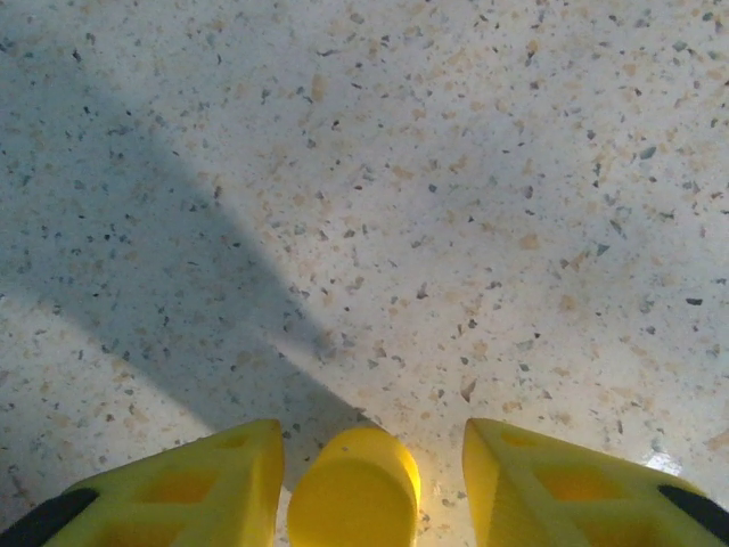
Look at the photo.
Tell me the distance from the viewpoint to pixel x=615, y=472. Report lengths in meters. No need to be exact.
Approx. 0.07 m
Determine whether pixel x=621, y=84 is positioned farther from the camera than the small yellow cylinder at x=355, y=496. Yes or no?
Yes
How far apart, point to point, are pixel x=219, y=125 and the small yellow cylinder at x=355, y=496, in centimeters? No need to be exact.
Approx. 10 cm
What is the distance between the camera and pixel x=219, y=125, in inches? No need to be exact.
Approx. 5 in
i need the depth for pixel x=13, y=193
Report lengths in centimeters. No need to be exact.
Approx. 13 cm
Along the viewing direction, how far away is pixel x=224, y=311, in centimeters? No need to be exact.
Approx. 12 cm
